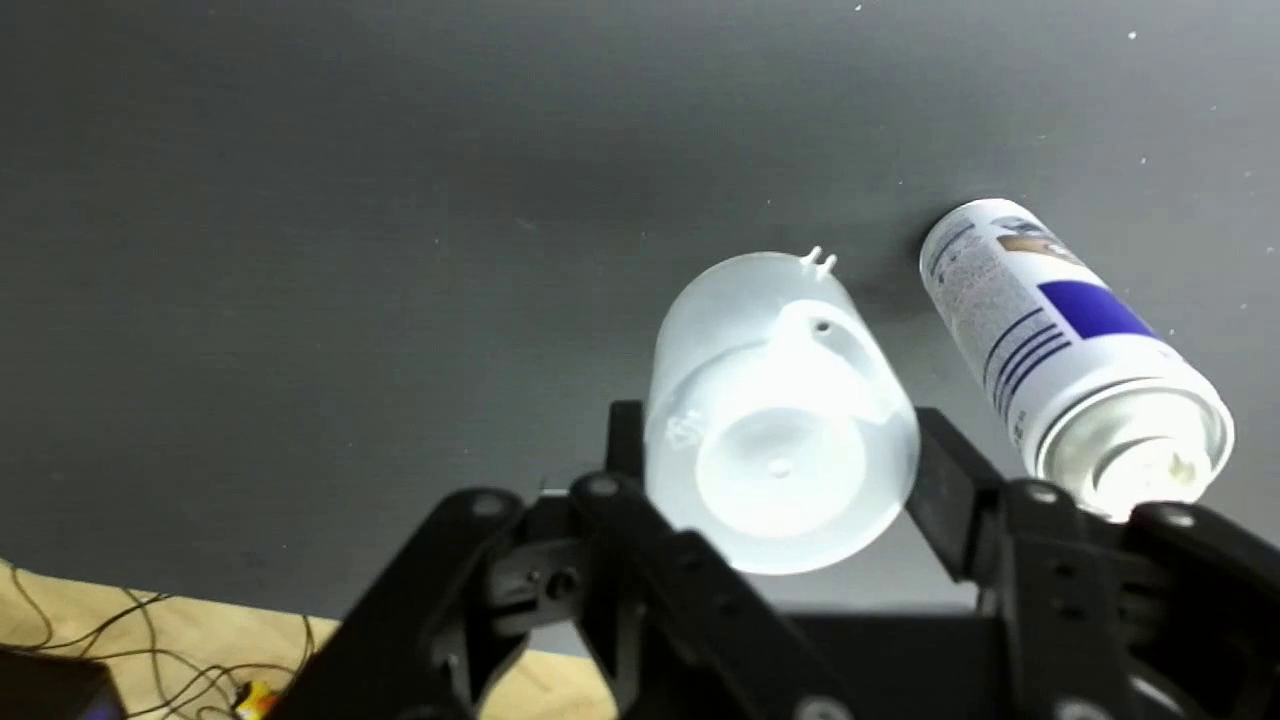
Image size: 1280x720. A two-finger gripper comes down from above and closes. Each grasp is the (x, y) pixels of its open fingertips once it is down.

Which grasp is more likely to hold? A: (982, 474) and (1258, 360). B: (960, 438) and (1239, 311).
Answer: A

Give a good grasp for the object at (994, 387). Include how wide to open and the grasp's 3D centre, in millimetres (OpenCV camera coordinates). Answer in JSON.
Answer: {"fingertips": [[982, 426], [1260, 399]], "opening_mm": 83, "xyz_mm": [155, 16, 240]}

